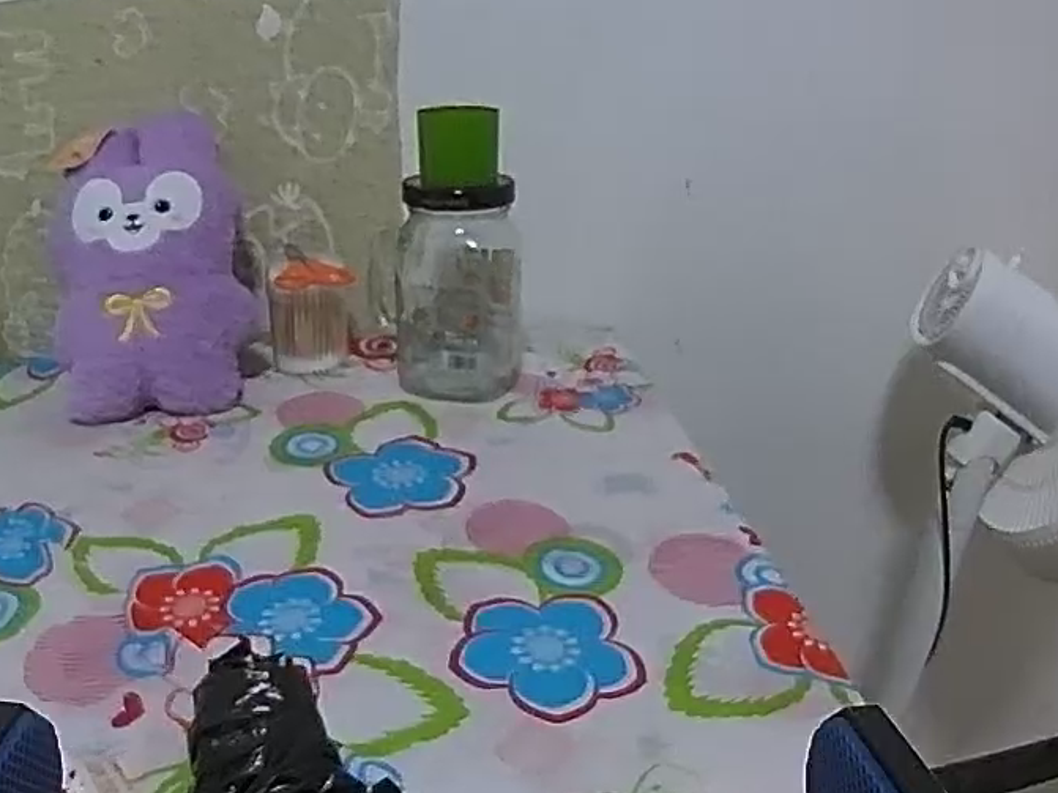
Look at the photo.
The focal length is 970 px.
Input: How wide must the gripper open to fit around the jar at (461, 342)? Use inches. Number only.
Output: 3.1
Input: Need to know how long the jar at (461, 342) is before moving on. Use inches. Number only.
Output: 5.4
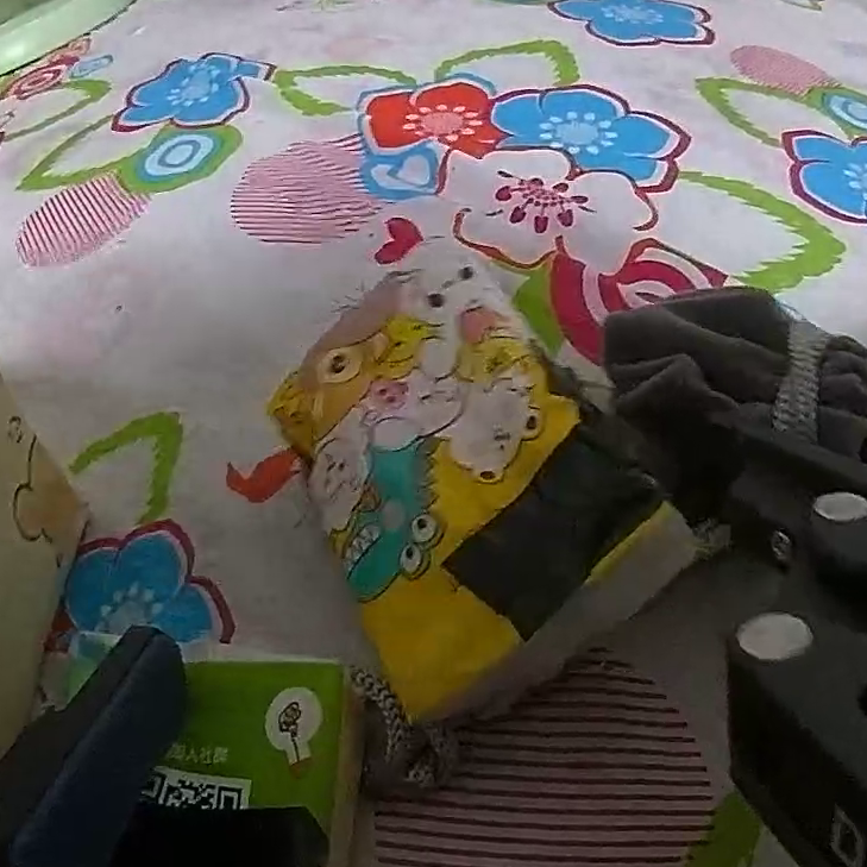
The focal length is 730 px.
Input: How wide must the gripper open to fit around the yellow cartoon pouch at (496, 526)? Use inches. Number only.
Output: 1.9
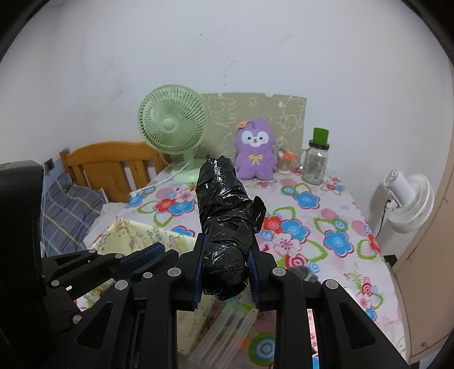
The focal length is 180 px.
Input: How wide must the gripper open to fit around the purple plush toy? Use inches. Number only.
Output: 4.8
